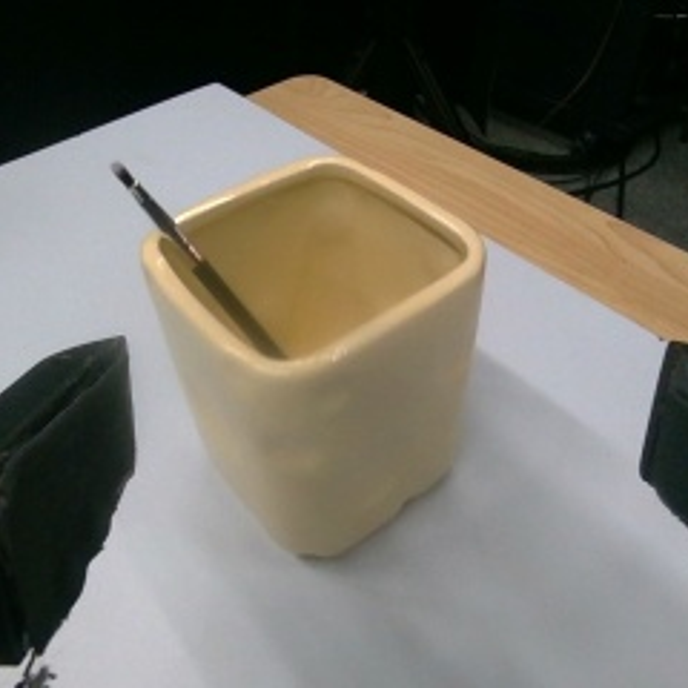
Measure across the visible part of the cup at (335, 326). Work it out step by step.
True size ≈ 12.4 cm
Opposite edges: (260, 176), (417, 491)
Size in pixels = √((417 − 260)² + (491 − 176)²) = 352 px
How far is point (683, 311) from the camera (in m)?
0.337
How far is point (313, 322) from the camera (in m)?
0.259
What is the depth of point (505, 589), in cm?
22.0
